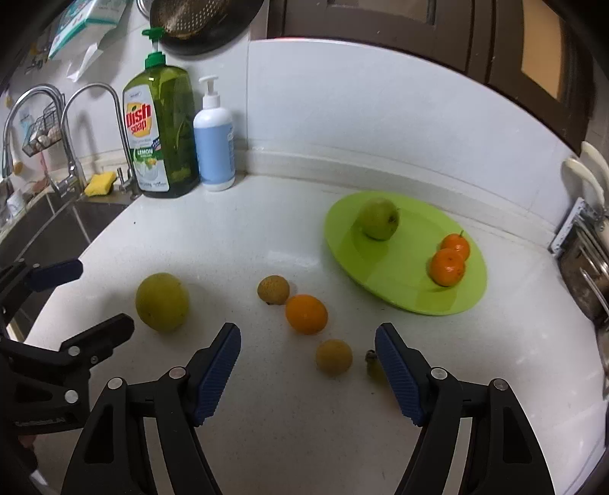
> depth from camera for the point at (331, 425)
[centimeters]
14 centimeters
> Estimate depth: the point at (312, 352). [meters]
0.18 meters
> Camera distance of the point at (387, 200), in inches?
10 inches
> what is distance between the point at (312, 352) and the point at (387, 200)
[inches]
8 inches
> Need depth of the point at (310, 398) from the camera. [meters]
0.16 meters
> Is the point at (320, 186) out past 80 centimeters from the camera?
no
